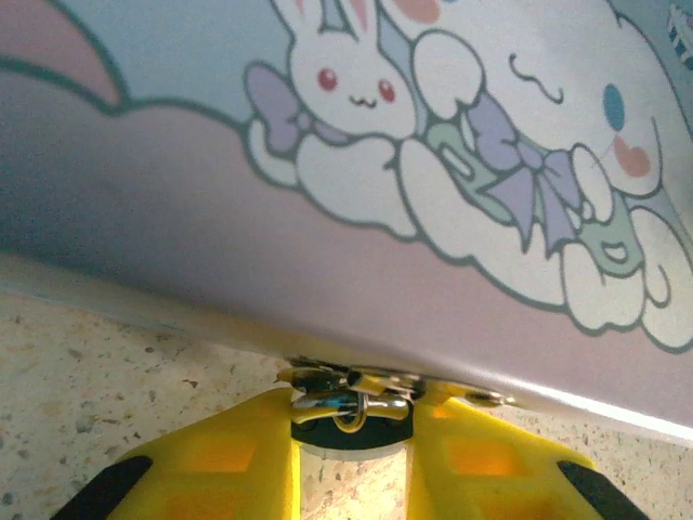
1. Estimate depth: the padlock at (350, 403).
77 millimetres
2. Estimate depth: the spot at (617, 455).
168 millimetres
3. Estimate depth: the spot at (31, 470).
81 millimetres
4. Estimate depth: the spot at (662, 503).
175 millimetres
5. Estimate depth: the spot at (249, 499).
54 millimetres
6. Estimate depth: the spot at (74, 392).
86 millimetres
